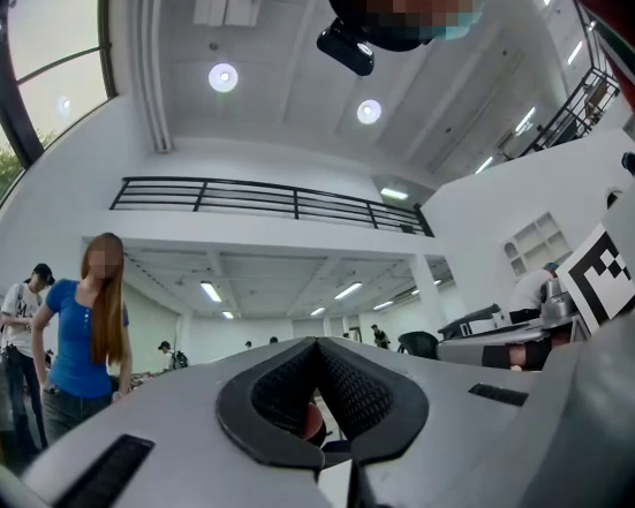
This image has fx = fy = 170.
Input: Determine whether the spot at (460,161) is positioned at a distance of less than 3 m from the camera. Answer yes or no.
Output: no
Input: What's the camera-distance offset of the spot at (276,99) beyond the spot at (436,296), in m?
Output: Depth difference is 0.57 m.
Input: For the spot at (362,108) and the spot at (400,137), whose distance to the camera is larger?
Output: The spot at (400,137) is farther.
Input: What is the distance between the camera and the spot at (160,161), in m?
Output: Approximately 2.37 m.
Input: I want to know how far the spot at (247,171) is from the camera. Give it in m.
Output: Somewhere near 2.90 m.
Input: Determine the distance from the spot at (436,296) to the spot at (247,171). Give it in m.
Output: Approximately 3.95 m.
